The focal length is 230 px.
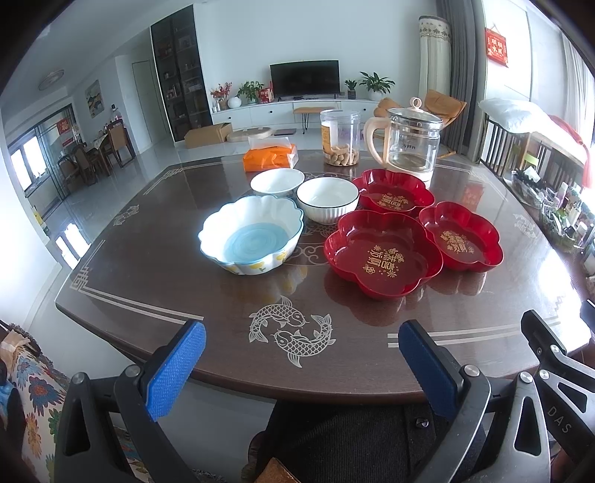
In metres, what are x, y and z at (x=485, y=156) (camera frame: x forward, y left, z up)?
(1.672, -1.958, 1.049)

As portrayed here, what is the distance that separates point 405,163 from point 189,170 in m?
0.70

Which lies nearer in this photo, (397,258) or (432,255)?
(432,255)

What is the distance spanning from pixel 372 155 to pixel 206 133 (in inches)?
107.19

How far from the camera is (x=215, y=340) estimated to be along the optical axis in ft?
0.90

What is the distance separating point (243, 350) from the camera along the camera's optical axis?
0.26 metres

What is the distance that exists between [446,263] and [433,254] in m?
0.03

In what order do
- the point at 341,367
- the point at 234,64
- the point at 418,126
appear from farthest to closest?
the point at 234,64 > the point at 418,126 > the point at 341,367

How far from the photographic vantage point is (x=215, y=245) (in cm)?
36.7

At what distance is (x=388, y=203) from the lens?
449mm

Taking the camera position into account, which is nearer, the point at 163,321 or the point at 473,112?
the point at 163,321

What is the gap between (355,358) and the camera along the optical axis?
24.6 cm

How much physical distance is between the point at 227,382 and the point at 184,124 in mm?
3674

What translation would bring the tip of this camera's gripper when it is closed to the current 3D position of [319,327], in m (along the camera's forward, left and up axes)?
(0.150, -0.023, -0.056)

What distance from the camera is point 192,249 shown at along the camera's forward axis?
1.332 ft

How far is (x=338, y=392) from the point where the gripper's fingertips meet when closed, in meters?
0.15

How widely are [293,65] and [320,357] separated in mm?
3098

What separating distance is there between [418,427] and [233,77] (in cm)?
348.7

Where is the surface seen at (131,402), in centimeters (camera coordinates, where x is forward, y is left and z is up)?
(4.6, 5.4, -4.6)

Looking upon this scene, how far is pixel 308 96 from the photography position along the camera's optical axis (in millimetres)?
2409

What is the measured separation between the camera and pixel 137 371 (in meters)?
0.06

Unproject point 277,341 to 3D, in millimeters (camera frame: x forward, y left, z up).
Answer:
(271, 29, -107)

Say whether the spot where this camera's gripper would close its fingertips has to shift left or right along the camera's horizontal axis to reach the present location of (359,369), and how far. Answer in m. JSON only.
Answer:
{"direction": "right", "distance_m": 0.067}

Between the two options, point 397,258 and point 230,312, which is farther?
point 397,258

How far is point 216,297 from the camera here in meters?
0.33

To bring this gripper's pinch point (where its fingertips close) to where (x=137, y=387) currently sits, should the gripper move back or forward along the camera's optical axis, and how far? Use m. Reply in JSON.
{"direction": "back", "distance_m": 0.077}

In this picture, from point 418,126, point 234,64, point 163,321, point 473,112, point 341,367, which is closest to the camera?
point 341,367
